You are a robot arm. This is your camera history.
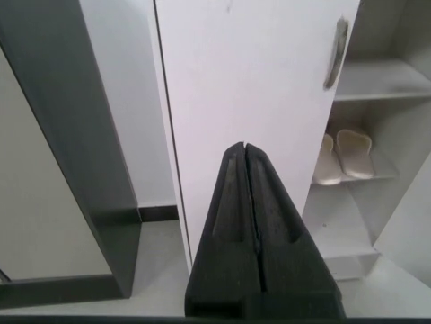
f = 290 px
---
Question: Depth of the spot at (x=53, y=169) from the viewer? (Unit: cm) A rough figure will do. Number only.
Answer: 47

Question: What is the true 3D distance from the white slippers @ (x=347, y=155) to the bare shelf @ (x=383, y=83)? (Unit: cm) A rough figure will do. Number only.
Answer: 17

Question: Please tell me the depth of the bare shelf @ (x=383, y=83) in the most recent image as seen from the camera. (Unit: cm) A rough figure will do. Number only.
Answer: 53

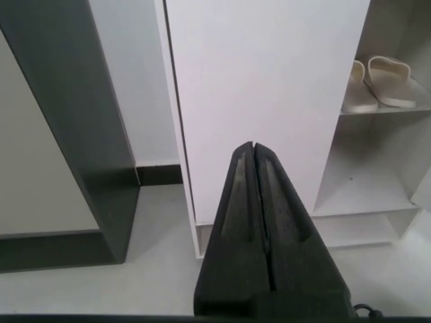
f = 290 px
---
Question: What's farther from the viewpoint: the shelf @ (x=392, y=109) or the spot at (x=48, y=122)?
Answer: shelf @ (x=392, y=109)

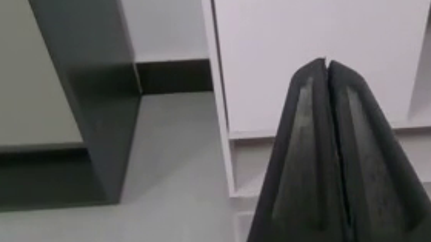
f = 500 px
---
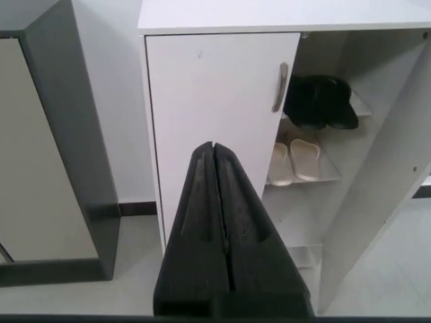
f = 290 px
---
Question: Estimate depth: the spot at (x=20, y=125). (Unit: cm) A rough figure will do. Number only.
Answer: 49

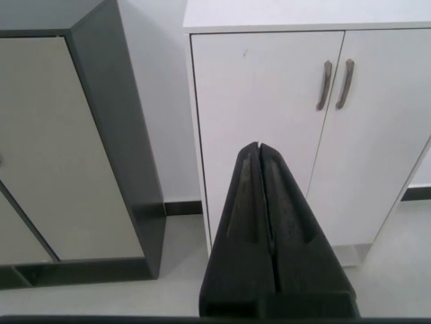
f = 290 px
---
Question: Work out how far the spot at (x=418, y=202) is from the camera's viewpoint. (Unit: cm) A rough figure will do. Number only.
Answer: 104

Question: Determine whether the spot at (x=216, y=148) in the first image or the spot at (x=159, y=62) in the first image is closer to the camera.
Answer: spot at (x=159, y=62) in the first image

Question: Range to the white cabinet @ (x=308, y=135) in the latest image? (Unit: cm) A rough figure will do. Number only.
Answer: 57

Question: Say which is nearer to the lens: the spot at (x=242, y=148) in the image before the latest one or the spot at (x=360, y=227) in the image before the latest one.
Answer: spot at (x=242, y=148) in the image before the latest one

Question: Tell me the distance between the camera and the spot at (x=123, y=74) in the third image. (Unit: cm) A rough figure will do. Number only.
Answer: 83

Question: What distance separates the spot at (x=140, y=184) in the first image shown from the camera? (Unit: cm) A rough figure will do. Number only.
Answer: 85

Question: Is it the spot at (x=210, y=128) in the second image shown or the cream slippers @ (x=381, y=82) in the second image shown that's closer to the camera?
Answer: spot at (x=210, y=128) in the second image shown

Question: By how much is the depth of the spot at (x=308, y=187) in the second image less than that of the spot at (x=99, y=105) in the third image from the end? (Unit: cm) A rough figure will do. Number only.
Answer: 18

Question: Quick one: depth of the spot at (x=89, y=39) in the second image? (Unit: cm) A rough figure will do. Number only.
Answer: 56

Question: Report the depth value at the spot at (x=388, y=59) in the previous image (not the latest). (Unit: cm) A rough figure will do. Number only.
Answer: 61

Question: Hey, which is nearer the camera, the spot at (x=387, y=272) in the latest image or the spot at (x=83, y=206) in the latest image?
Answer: spot at (x=83, y=206) in the latest image

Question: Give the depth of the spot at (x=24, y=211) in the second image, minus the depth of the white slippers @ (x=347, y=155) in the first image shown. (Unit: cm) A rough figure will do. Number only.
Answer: -11

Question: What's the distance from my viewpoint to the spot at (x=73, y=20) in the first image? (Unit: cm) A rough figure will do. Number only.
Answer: 52

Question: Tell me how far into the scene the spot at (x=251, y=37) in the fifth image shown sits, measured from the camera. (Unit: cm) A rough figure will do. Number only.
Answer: 45

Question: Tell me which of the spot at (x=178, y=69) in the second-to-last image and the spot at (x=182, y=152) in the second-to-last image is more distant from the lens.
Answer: spot at (x=182, y=152) in the second-to-last image

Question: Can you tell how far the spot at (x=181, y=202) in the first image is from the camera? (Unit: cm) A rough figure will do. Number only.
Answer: 54

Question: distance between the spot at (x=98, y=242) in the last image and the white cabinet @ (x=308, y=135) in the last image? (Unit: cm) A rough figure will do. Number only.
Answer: 58

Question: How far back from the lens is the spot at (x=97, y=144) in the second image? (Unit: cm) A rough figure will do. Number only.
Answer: 57

